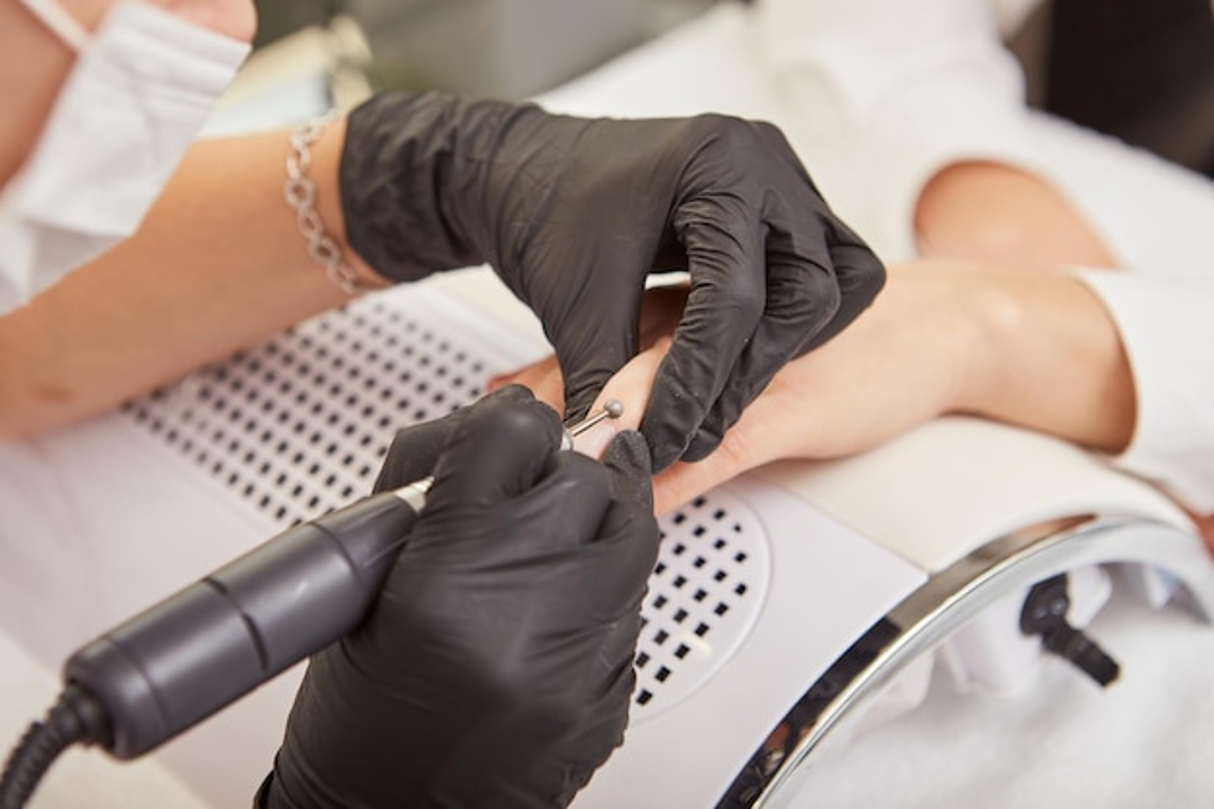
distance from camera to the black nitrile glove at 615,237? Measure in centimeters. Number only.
56.6

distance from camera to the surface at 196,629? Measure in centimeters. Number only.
45.4

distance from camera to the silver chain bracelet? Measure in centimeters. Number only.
66.3

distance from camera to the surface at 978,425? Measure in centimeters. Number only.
62.9

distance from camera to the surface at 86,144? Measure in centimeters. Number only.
52.3

